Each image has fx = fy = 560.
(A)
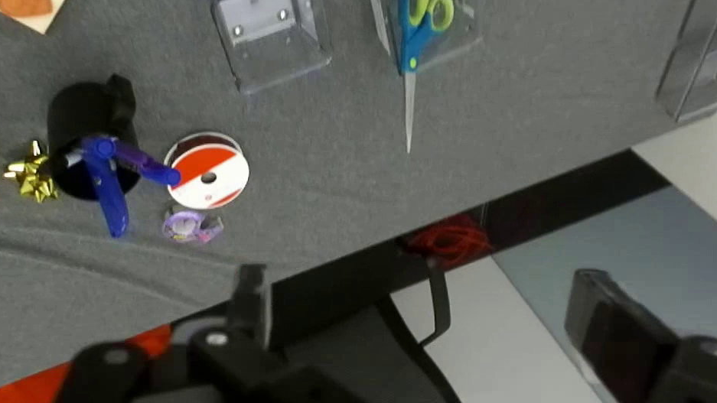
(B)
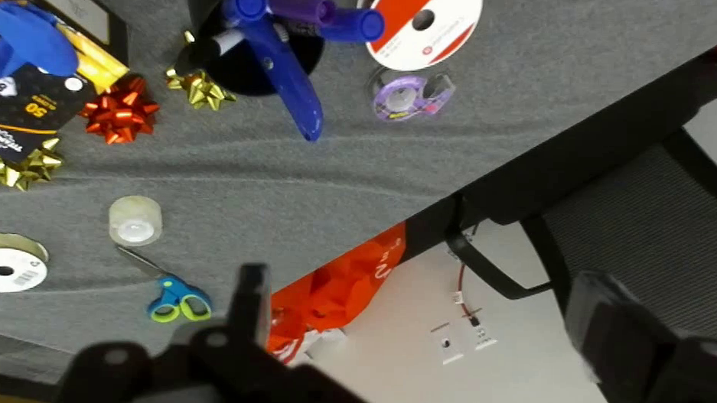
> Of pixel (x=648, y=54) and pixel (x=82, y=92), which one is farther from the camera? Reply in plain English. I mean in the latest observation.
Pixel (x=648, y=54) is deeper.
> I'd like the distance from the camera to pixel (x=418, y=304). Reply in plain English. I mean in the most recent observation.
Close to 186 centimeters.
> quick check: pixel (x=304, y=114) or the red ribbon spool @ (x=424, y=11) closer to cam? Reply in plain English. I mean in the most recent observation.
Pixel (x=304, y=114) is nearer.
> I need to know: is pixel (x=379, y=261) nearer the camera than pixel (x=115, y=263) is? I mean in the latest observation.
no
